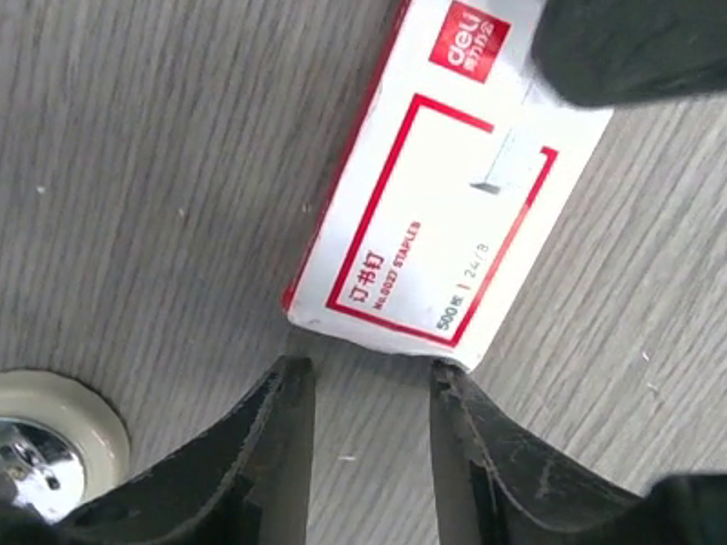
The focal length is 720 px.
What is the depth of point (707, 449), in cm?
16.7
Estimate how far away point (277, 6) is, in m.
0.119
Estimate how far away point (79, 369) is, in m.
0.150
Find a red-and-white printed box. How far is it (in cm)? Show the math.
Location: (469, 155)
Opposite edges: (364, 111), (571, 190)
Apparent size = sqrt((571 - 364)^2 + (190 - 111)^2) = 222 px
Physical size ≈ 3.8 cm
Distance = focal length * physical size / apparent size = 720 * 3.8 / 222 = 12.3 cm
